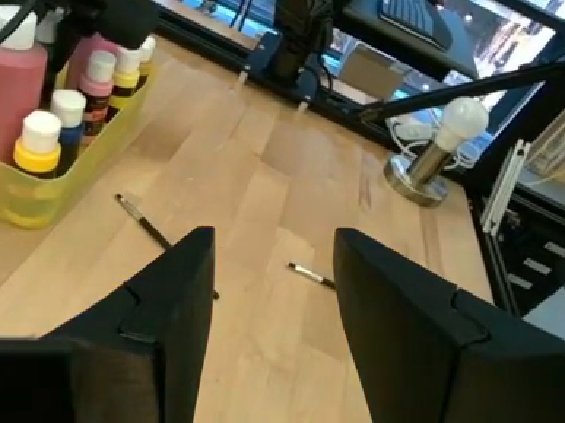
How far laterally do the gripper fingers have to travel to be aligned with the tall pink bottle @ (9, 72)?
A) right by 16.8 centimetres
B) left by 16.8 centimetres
B)
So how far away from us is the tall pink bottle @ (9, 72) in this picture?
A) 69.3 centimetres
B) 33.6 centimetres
B)
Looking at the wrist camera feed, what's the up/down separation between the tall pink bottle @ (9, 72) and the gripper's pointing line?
Up by 0.3 centimetres
